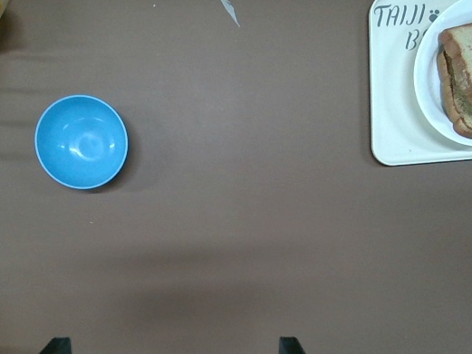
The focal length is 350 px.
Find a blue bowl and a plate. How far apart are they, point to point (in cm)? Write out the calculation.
Blue bowl: at (80, 133), depth ≈ 54.0 cm
Plate: at (468, 9), depth ≈ 51.9 cm
Gap in the image plane ≈ 61.1 cm
Depth gap = 54.0 − 51.9 = 2.1 cm
Distance = √(gap in the image plane² + depth gap²) = √(61.1² + 2.1²) = 61.1 cm
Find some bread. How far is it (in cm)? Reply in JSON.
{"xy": [464, 41], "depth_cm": 50.4}
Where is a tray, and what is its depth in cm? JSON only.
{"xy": [404, 139], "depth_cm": 55.9}
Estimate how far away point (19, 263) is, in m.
0.575
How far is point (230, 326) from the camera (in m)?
0.592
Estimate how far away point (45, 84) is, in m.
0.544
